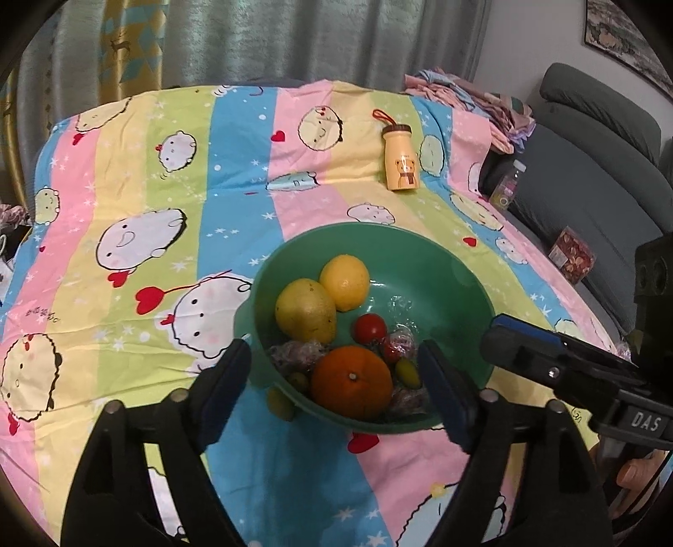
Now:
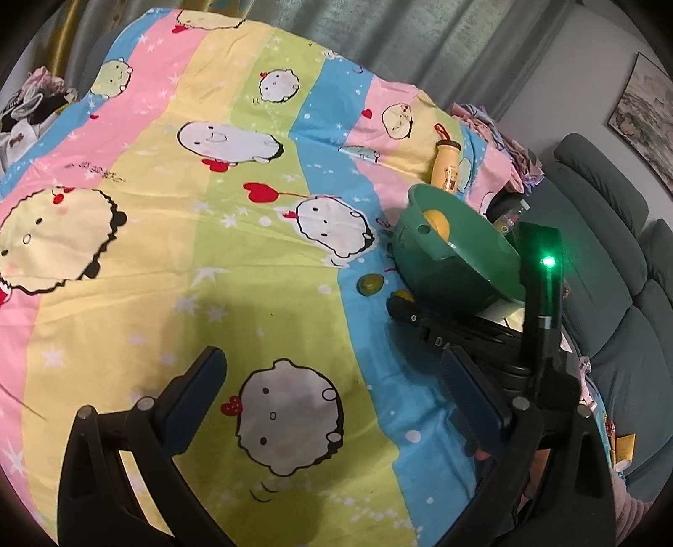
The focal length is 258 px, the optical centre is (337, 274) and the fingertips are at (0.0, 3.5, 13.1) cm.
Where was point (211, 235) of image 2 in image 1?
[107, 363]
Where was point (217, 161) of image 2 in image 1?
[120, 272]
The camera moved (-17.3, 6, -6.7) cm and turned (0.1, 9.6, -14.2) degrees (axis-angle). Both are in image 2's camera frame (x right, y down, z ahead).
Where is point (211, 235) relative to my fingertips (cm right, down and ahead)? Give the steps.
Match in image 1: (107, 363)
Lens distortion: too large to triangulate
Depth ≈ 19.5 cm
Right of the camera ≈ -10.5 cm
Down from the camera ≈ -3.3 cm
From the fingertips = (right, down, depth) - fingertips = (-10.5, -3.3, 19.5) - (0.0, 3.5, 13.1) = (-10.5, -6.8, 6.4) cm
Would closing now pinch that exact spot? no
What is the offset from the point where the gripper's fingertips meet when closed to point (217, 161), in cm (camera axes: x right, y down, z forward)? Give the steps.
Match in image 1: (120, 272)
Lens distortion: too large to triangulate
Depth ≈ 26.9 cm
Right of the camera ≈ -14.6 cm
Down from the camera ≈ -13.8 cm
From the fingertips = (right, down, depth) - fingertips = (-14.6, -13.8, 26.9) - (0.0, 3.5, 13.1) = (-14.6, -17.3, 13.8) cm
Would closing now pinch that exact spot? no
